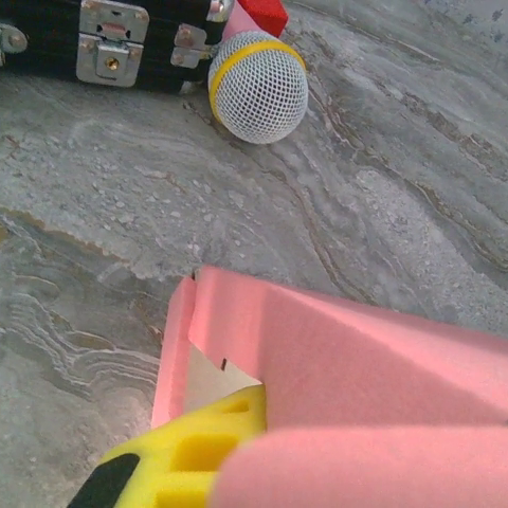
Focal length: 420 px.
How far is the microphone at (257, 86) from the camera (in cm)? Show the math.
Real size ≈ 5.2 cm
Edges: (218, 53), (299, 122)
Size in pixels = √((299 − 218)² + (122 − 53)²) = 106 px
Distance = focal length × real size ÷ size in pixels = 420 × 5.2 ÷ 106 = 20.6 cm
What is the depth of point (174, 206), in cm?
19.4
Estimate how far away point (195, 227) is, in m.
0.193
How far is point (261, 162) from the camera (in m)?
0.232
